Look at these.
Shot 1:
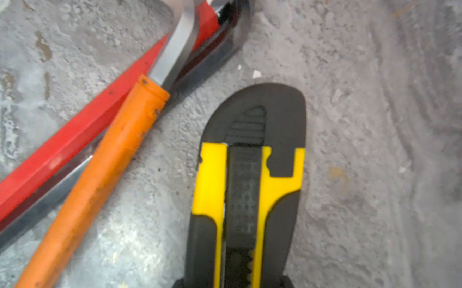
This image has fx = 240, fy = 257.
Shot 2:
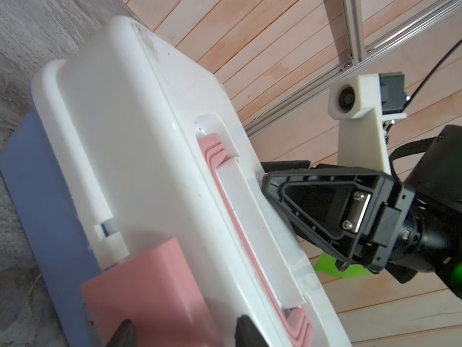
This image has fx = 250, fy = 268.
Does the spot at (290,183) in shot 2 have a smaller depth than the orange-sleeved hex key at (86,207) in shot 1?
no

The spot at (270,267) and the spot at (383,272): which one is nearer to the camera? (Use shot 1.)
the spot at (270,267)

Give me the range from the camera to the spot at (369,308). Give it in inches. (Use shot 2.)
approx. 26.8 in

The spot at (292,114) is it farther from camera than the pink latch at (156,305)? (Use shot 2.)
yes

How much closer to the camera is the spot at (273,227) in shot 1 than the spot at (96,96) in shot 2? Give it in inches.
1.4 in

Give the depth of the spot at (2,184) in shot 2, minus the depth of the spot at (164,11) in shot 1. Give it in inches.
1.7 in

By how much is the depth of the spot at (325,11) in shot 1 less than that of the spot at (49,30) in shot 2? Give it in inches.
5.7 in

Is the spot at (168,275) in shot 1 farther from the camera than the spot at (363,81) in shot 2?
no

